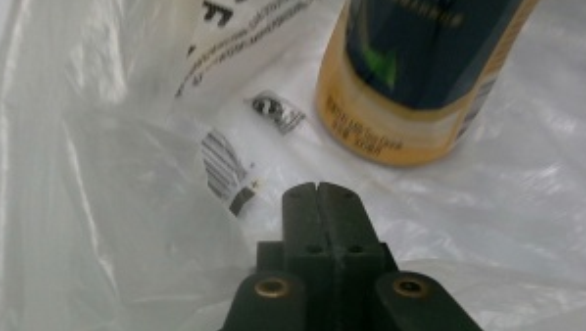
more distant of point (349, 40) / point (547, 12): Point (547, 12).
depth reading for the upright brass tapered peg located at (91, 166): No upright brass tapered peg in this image.
point (261, 44) depth value: 0.184 m.
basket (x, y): Not in this picture.
Euclidean distance point (163, 151) to the bottle located at (430, 53): 0.092 m.
